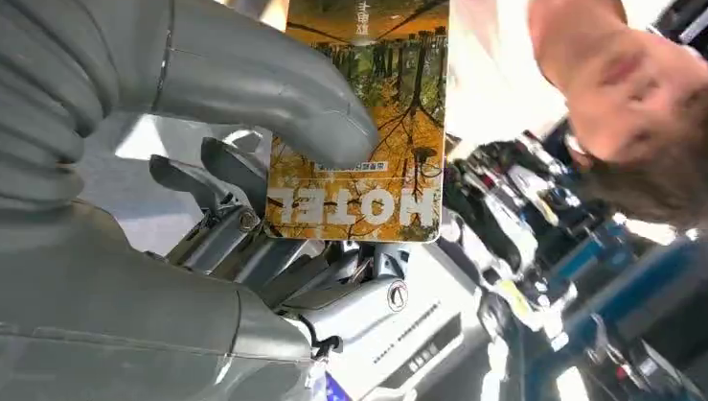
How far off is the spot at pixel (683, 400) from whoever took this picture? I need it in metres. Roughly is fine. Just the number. 1.7
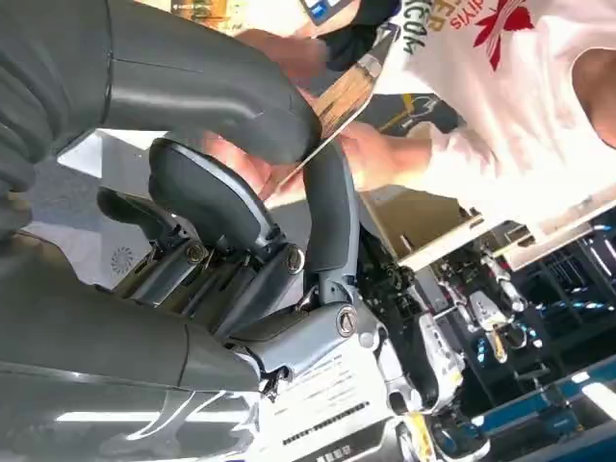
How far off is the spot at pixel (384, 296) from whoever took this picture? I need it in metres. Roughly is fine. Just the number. 1.9
